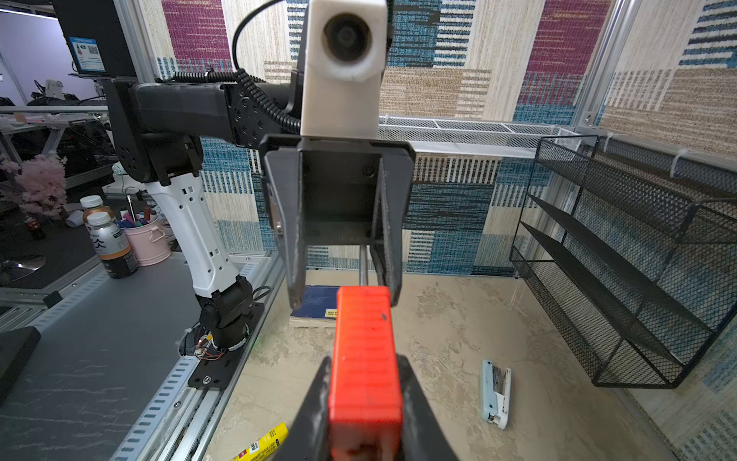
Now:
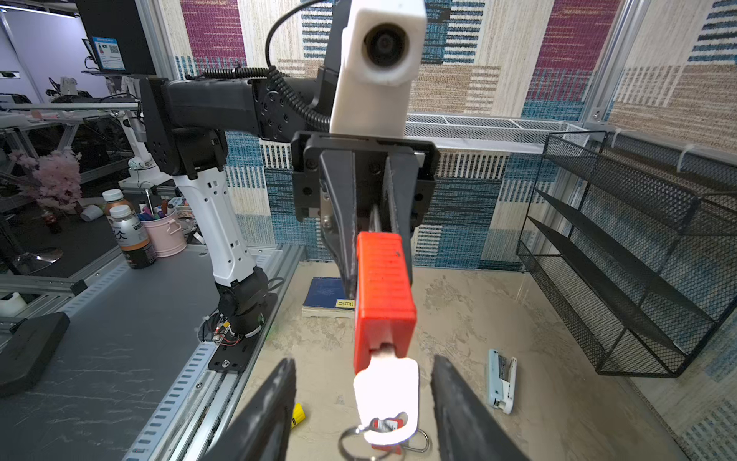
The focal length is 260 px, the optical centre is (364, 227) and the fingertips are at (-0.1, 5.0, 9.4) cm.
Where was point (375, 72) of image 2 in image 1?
[338, 67]
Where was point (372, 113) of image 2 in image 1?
[342, 112]
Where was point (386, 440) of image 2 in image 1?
out of view
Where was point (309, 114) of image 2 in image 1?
[285, 119]
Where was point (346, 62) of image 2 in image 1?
[308, 56]
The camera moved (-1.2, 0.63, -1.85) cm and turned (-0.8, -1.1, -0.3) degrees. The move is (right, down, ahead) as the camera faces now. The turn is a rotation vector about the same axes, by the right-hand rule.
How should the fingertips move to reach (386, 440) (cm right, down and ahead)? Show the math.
Same point in image 1: out of view, so can't triangulate
Depth by eye ≈ 8.1 cm
Right of the camera ≈ 0.7 cm
Down from the camera ≈ 6.2 cm
From the fingertips = (right, down, depth) − fingertips = (0.7, 6.2, 8.1) − (-0.1, 5.0, 9.4) = (0.8, 1.2, -1.3) cm
Is that point where the fingertips would close? yes
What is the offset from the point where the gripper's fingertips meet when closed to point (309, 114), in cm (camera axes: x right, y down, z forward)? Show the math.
Same point in image 1: (285, 119)
Lens distortion: small
With the camera's turn undone = (285, 119) rotated by (0.8, 1.1, 0.3) degrees = (291, 115)
Parallax in x = 291 − 309 = -18 px
Pixels from centre = 291 − 364 = -73 px
Depth = (focal length × move right − pixels from centre × move ahead) ÷ parallax = (260 × (-1.2) − (-73) × (-1.85)) ÷ (-18) = (-312 − 135.05) ÷ (-18) = -447.05 ÷ (-18) = 24.8 cm
Right of the camera ≈ -5.3 cm
Down from the camera ≈ -10.1 cm
From the fingertips = (right, down, depth) − fingertips = (-5.3, -10.1, 24.8) − (-0.1, 5.0, 9.4) = (-5.2, -15.1, 15.4) cm
Is that point where the fingertips would close? no
